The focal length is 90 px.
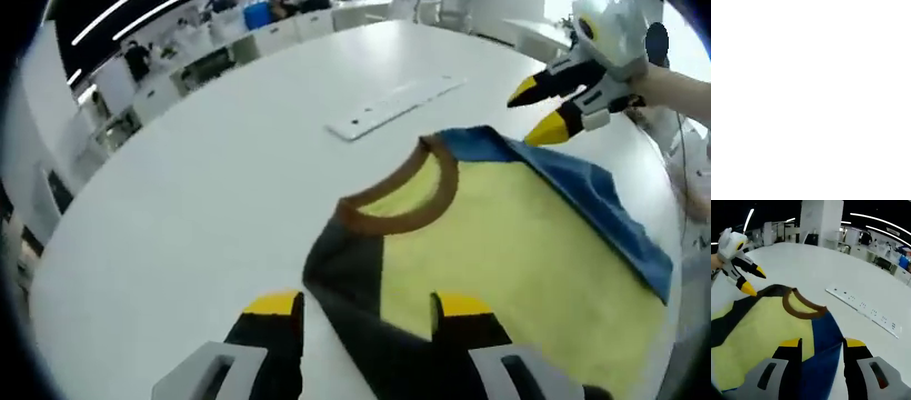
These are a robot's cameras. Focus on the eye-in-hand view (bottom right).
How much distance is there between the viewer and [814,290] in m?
0.287

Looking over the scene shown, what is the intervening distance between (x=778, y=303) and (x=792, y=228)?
21.208ft

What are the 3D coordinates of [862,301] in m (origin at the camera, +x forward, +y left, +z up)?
(0.250, -0.164, -0.005)

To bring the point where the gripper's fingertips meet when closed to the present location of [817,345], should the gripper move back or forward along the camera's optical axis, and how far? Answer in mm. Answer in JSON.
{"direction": "forward", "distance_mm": 30}

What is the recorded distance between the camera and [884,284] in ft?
1.132

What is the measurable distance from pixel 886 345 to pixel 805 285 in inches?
12.21

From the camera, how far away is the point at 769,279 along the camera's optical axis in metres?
0.343

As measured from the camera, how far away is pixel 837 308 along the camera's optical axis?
0.755 ft

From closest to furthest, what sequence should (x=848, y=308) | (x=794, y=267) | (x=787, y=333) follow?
1. (x=787, y=333)
2. (x=848, y=308)
3. (x=794, y=267)

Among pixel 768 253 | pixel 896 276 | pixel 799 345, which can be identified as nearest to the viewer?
pixel 799 345

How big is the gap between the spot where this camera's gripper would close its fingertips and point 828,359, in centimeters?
5.1

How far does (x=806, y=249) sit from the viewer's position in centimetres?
75.4

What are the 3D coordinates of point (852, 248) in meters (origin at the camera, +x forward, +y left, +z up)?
(1.654, -0.940, 1.222)

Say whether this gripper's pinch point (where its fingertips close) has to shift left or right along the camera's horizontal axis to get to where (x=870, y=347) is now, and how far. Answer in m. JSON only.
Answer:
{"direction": "right", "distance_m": 0.101}

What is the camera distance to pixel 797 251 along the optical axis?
2.316 feet

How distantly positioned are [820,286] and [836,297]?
0.072 metres

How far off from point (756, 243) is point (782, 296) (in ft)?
21.389

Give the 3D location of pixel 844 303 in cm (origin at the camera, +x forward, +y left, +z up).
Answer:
(24.5, -9.6, -1.0)

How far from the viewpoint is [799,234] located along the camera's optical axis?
8.367 feet

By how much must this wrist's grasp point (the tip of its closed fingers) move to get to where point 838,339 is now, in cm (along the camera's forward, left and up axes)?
(3.3, -2.6, -2.3)

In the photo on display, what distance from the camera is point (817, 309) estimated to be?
221mm

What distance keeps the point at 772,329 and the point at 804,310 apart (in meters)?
0.093

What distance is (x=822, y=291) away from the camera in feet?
0.925

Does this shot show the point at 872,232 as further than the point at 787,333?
Yes

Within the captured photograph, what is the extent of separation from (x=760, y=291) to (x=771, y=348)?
18.8cm

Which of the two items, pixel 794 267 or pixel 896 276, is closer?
pixel 794 267
